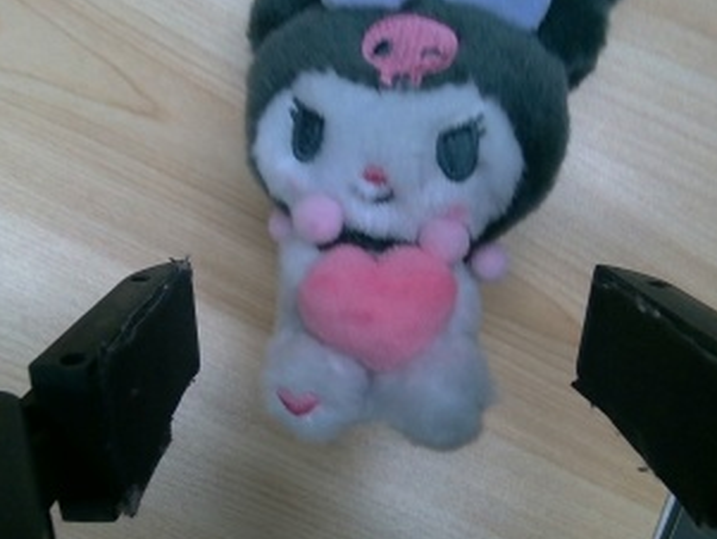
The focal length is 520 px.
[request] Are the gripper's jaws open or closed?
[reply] Open
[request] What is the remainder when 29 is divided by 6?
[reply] The remainder is 5, because 6 times 4 is 24 and 29 minus 24 is 5.
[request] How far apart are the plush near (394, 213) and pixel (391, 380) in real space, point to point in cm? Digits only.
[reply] 3.4
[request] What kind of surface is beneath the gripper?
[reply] A light wood-grain surface
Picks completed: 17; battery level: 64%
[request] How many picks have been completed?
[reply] 17 picks
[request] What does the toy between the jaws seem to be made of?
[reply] Soft plush fabric
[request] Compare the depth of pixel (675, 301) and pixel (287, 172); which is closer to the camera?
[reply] pixel (675, 301)
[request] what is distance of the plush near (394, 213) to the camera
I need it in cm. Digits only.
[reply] 10.5
